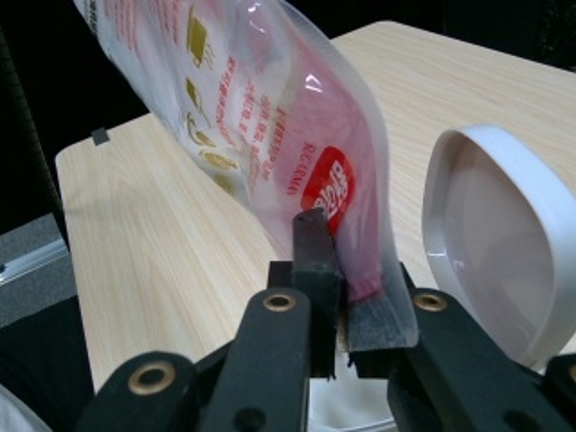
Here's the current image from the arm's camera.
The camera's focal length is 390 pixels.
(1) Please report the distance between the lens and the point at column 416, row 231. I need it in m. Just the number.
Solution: 0.332
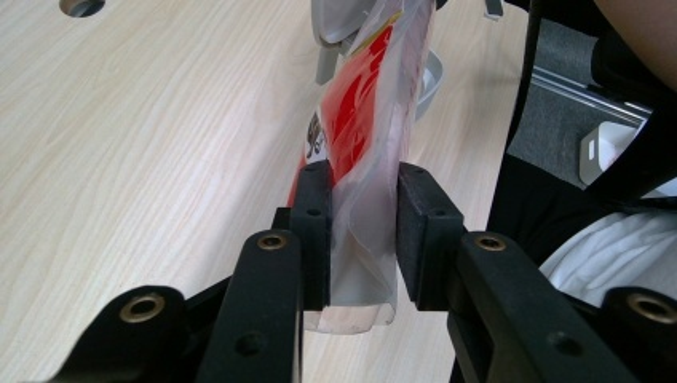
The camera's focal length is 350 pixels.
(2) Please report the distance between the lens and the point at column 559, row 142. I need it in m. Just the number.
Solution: 1.155
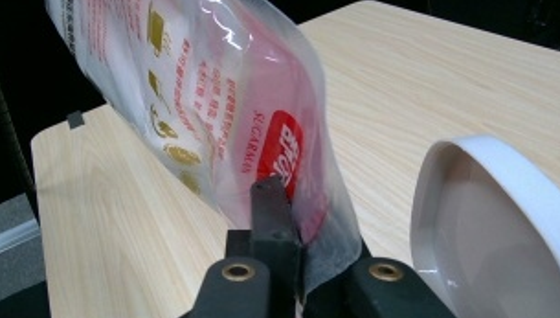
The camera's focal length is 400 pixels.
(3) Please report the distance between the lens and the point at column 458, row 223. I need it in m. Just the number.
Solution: 0.141
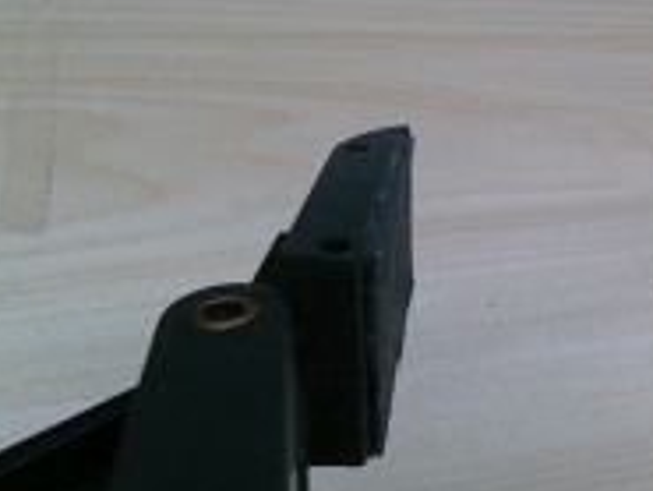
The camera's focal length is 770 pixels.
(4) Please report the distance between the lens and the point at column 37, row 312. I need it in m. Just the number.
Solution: 0.169
